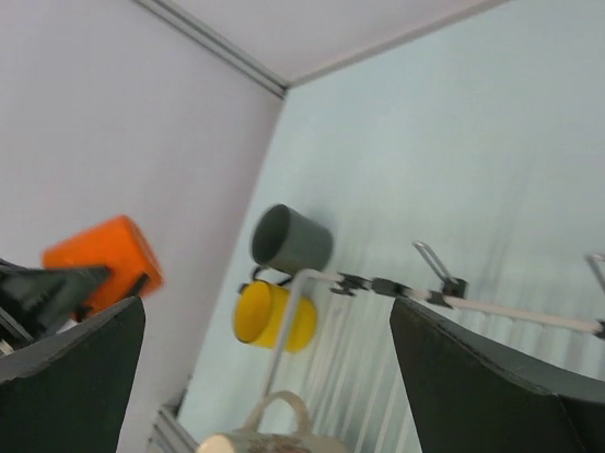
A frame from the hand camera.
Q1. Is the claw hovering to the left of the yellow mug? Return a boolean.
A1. false

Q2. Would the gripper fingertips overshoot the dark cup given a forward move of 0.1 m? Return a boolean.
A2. false

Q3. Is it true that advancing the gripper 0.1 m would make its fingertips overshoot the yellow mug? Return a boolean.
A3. false

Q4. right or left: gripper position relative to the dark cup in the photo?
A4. left

